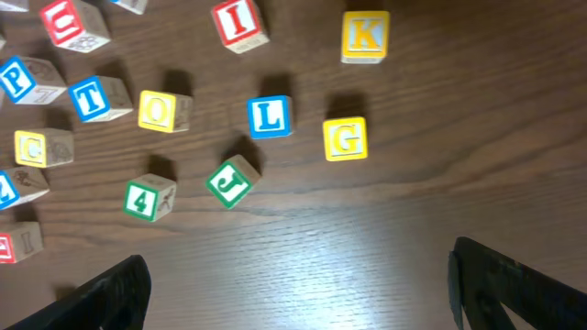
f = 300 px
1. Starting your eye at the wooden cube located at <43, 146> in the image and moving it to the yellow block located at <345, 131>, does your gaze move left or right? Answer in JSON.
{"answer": "right"}
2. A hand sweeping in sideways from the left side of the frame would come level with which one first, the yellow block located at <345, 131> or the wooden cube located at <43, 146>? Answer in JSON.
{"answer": "the wooden cube"}
